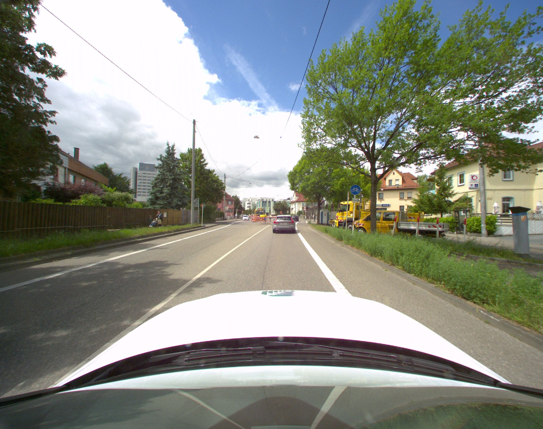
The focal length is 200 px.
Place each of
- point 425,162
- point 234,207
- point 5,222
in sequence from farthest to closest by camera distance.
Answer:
point 234,207
point 425,162
point 5,222

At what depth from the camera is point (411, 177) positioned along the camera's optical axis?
4662 centimetres

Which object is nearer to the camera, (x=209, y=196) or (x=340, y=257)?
(x=340, y=257)

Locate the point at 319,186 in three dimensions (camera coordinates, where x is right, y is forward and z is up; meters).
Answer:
(6.06, 27.88, 3.63)

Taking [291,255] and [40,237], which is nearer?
[40,237]

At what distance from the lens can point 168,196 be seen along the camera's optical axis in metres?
25.7

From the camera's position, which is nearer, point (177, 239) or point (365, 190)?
point (177, 239)

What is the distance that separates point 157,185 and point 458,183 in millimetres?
36135

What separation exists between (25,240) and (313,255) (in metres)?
6.68

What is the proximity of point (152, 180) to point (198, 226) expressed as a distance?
11613 millimetres

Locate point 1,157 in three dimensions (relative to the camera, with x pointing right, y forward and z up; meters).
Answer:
(-10.44, 7.74, 2.09)

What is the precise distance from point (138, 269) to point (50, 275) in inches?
129

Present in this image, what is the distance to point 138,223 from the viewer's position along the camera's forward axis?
16921 millimetres

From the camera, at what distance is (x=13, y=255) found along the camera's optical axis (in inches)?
92.5

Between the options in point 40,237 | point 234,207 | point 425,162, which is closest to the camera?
point 40,237

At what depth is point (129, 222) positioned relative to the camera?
630 inches

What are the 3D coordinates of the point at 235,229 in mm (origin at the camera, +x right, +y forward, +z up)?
(-4249, 21546, -1641)

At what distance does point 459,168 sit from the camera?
74.6 ft

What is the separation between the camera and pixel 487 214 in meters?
19.7

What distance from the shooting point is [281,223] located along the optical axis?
51.0 ft

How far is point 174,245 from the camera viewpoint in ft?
33.3

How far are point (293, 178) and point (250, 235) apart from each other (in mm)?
15941

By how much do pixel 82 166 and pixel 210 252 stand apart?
25.1m
